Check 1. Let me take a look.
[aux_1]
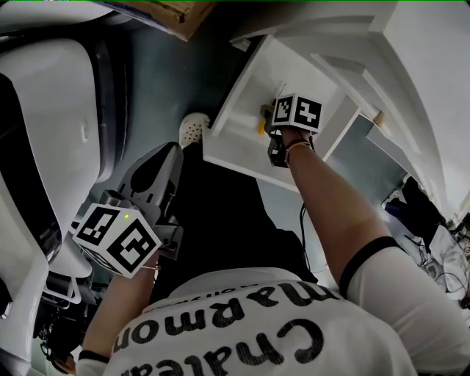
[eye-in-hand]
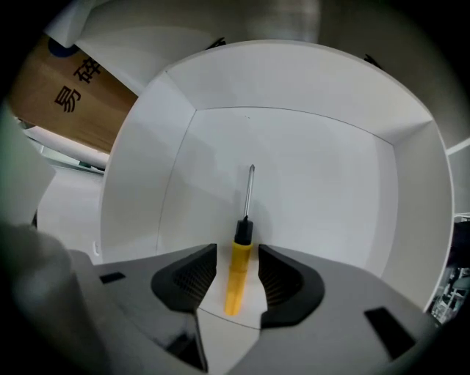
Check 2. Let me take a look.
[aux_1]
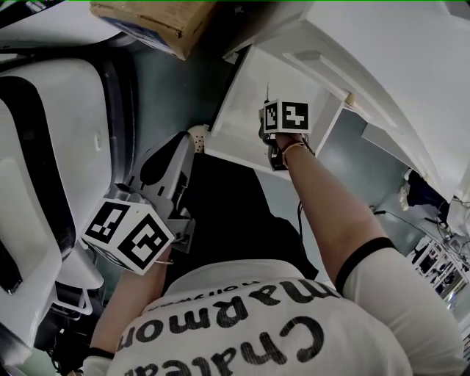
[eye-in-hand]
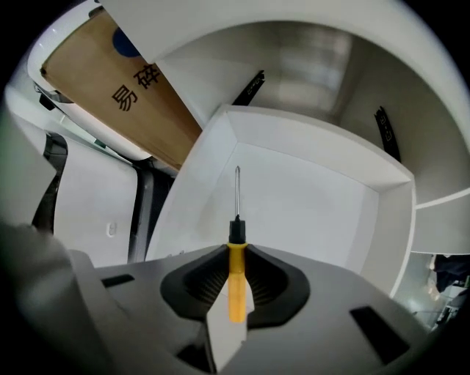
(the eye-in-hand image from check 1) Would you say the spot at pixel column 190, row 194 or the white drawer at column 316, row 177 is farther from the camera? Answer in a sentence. Between the spot at pixel column 190, row 194 and the white drawer at column 316, row 177, the one lying at greater depth is the spot at pixel column 190, row 194.
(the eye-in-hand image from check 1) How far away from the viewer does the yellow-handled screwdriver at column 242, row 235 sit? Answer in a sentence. By my estimate, the yellow-handled screwdriver at column 242, row 235 is 10.5 cm from the camera.
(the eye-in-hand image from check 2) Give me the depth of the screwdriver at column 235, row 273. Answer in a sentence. In camera coordinates, the screwdriver at column 235, row 273 has a depth of 10.2 cm.
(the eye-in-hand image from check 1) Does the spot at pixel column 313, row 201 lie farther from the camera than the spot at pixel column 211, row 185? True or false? False
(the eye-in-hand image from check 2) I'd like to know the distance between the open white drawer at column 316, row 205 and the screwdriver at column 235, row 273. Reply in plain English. Straight-line distance, the open white drawer at column 316, row 205 to the screwdriver at column 235, row 273: 14.8 cm.
